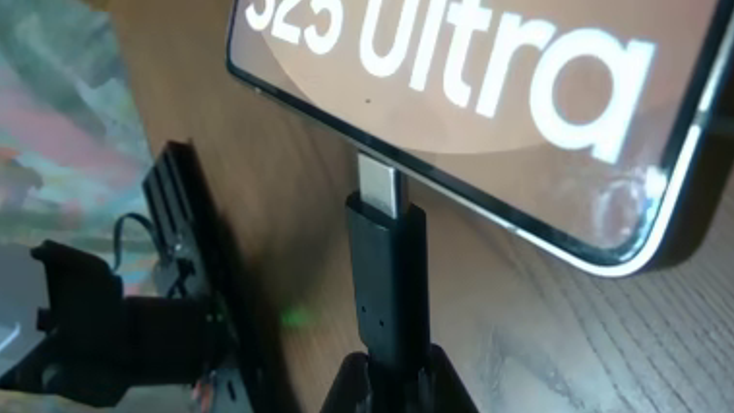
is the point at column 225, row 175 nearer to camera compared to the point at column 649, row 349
no
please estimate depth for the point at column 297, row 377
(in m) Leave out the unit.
0.439
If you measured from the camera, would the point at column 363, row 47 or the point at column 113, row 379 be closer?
point at column 363, row 47
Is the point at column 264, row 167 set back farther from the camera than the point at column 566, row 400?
yes
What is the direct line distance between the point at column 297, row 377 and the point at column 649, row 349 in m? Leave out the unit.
0.244
